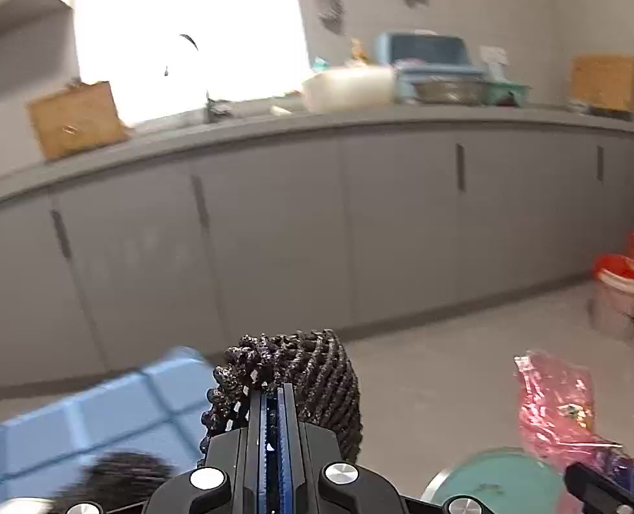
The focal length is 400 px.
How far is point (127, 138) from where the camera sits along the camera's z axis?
1.371 metres

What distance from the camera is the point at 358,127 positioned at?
1130 millimetres

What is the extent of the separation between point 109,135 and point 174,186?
54.6 cm

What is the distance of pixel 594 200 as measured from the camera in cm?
145.2

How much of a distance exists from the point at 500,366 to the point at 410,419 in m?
0.387

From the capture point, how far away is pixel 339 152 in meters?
1.140

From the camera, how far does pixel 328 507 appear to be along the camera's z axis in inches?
2.79

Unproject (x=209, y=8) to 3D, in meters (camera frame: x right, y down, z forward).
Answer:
(-0.408, -1.058, 1.402)

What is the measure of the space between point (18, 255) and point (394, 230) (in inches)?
46.76

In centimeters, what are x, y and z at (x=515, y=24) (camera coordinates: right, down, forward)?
(110.1, -126.5, 170.1)

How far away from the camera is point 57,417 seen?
14.71 inches

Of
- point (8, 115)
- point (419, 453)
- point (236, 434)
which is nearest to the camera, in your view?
point (236, 434)

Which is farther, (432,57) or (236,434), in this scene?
(432,57)

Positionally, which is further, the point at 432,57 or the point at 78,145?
the point at 432,57

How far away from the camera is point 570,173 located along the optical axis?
1373mm

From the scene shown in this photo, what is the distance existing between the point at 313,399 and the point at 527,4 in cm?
245.7

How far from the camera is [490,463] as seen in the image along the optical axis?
1.297 feet
